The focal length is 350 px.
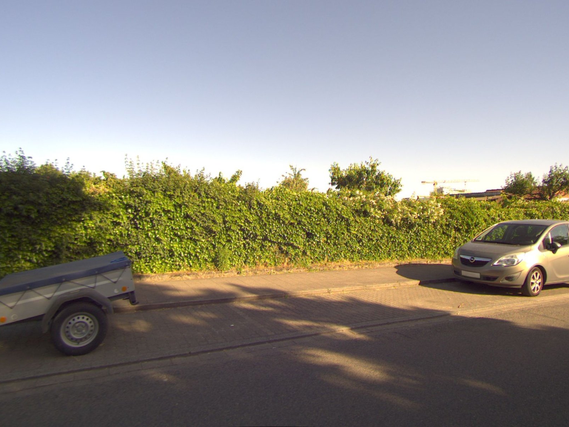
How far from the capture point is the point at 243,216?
28.9ft

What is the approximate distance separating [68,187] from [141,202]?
1.40m

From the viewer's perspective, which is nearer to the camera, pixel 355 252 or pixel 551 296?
pixel 551 296

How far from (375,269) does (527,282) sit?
3.10 metres

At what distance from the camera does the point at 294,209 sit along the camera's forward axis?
9.49 metres

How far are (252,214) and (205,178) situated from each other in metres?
1.46

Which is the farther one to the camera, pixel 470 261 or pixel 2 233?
pixel 470 261

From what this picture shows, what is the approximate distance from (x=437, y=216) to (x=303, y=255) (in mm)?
5639

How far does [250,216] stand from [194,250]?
1.61 metres

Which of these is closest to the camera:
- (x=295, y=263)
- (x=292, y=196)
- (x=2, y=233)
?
(x=2, y=233)

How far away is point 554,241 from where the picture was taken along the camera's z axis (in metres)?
7.83

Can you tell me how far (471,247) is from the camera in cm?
798

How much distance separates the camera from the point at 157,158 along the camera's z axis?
8270 millimetres

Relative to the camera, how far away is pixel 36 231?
6660mm

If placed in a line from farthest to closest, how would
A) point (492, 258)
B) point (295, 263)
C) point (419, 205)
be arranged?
point (419, 205) → point (295, 263) → point (492, 258)

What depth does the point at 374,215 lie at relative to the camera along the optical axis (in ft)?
35.9

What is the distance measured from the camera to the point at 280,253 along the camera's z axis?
930 cm

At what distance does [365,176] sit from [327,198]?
10.8 metres

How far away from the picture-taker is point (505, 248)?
766 centimetres

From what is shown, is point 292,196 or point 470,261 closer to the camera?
point 470,261

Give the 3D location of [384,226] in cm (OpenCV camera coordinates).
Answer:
(312, 39, 1107)

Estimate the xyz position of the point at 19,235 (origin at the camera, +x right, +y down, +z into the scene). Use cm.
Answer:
(-510, 41, 659)

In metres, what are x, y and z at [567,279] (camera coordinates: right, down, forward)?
(7.01, 1.58, 8.88)
